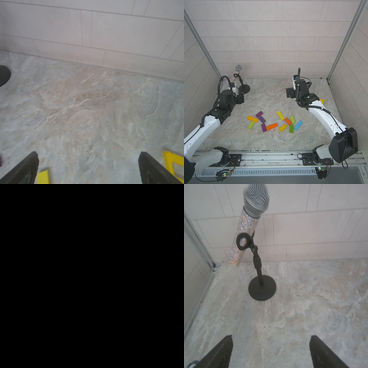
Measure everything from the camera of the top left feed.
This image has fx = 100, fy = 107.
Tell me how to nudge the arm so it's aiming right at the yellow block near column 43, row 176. Left by 0.125m, then down by 0.218m.
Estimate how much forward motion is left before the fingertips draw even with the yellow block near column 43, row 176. About 0.098m.
